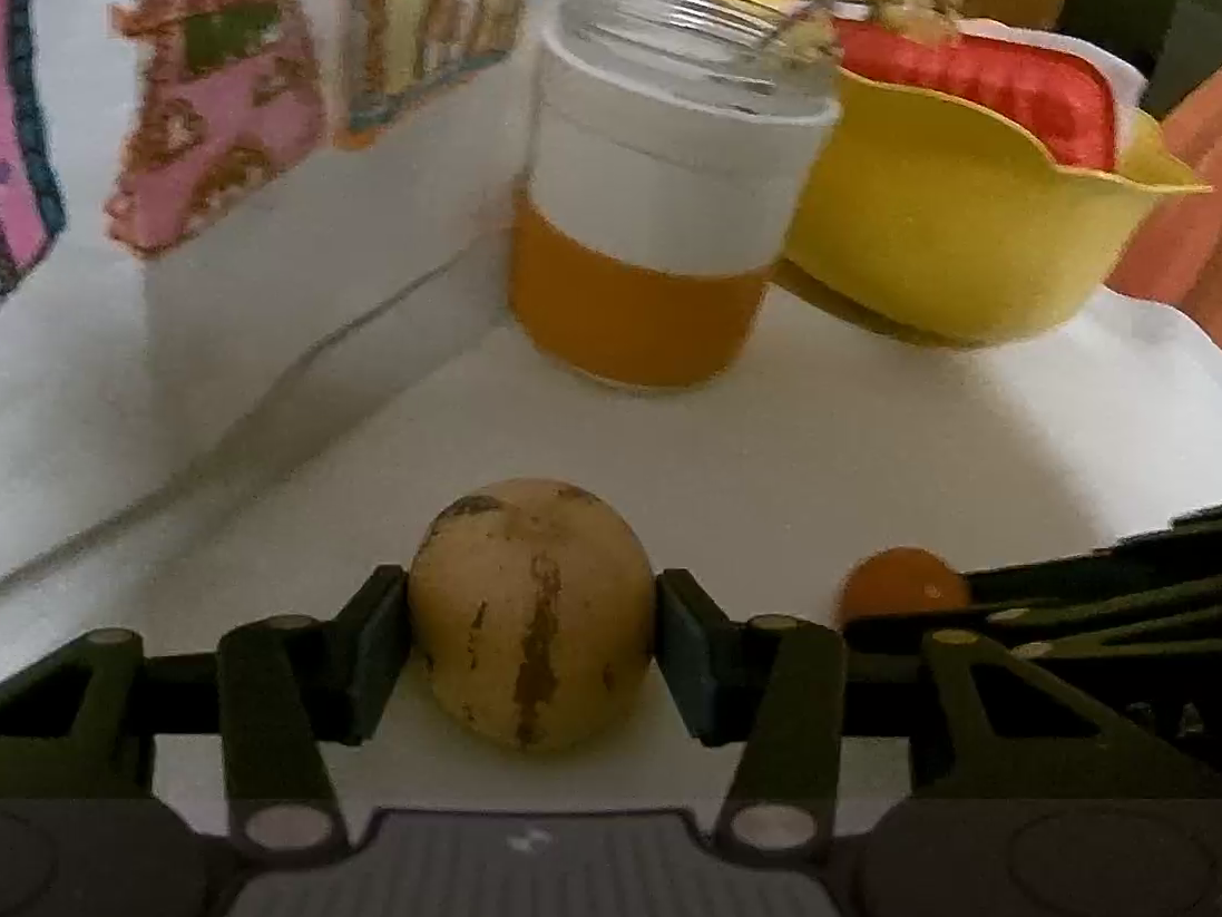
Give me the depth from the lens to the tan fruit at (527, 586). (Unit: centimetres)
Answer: 13.4 cm
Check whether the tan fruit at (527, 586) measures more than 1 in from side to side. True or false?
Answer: true
